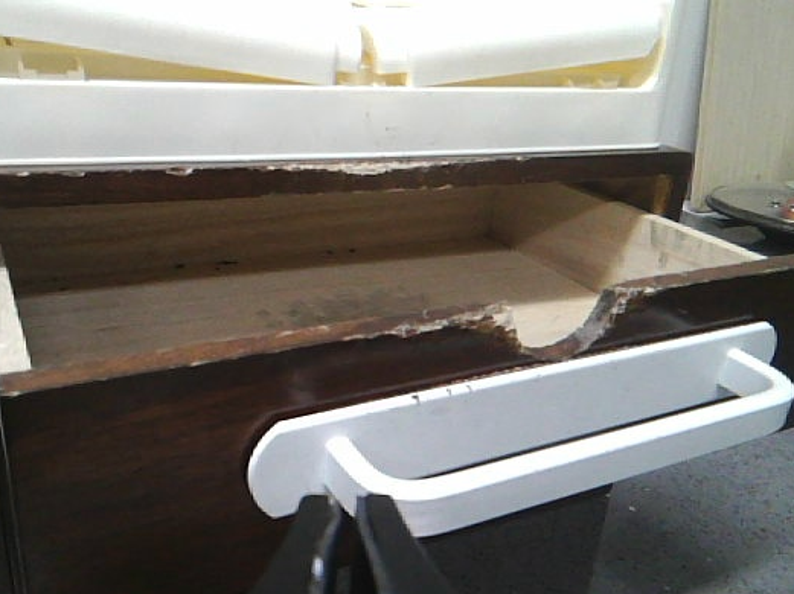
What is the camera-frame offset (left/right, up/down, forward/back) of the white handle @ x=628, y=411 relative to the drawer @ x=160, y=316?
Right by 16 centimetres, down by 3 centimetres, back by 15 centimetres.
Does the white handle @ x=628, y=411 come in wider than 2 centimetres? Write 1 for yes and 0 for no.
1
